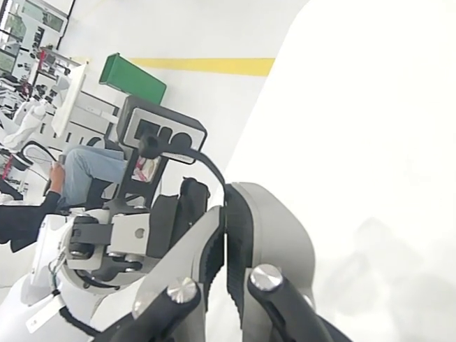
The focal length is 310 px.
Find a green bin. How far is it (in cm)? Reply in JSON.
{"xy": [120, 73], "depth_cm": 234.8}
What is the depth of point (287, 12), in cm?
161.6
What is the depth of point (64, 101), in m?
2.578
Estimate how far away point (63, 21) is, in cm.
568.6
